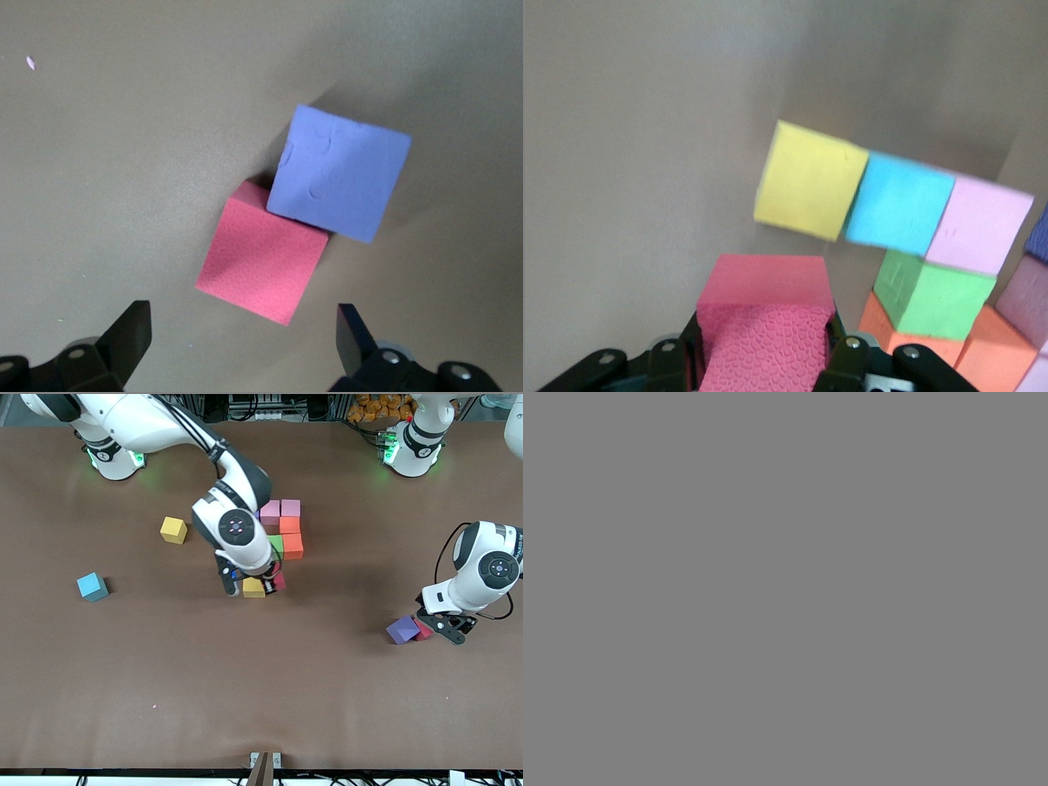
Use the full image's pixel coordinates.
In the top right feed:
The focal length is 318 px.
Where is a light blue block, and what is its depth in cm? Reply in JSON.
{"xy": [899, 204], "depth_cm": 20.9}
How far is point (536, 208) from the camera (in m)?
0.261
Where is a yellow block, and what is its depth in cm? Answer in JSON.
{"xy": [810, 180], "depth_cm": 20.1}
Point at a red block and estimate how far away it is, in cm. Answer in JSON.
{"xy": [764, 322], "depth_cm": 13.0}
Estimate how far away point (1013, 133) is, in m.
0.263
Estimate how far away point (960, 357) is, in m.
0.254
